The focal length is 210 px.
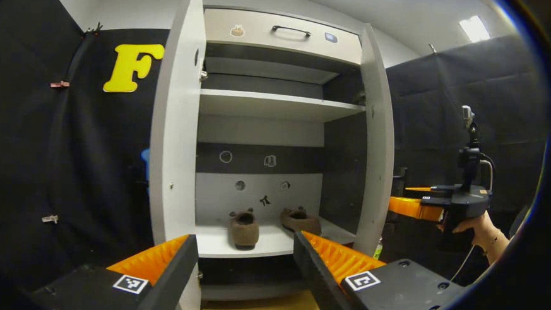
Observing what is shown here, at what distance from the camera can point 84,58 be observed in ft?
1.826

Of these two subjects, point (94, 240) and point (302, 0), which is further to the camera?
point (302, 0)

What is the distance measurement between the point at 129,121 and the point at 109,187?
1.194 feet

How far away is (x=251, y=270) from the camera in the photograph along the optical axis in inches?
24.05

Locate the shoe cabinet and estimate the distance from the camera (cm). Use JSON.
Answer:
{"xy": [275, 107], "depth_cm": 55.8}

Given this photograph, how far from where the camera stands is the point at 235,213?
71.6 centimetres

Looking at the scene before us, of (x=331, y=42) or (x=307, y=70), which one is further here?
(x=307, y=70)

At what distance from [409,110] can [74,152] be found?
1.941m

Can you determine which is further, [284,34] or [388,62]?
[388,62]

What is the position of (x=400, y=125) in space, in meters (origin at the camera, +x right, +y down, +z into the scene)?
(0.886, -0.207, 1.209)

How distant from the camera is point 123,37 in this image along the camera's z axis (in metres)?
0.669

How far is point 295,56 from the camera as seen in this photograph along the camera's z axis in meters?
0.519

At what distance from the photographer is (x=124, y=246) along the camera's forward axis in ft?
2.264

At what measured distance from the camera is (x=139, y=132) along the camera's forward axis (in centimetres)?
73.6

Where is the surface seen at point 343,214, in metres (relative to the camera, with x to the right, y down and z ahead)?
(0.237, 0.232, 0.637)

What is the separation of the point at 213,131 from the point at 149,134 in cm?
33.0

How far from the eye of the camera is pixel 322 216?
2.539ft

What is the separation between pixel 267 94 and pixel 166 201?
0.382 metres
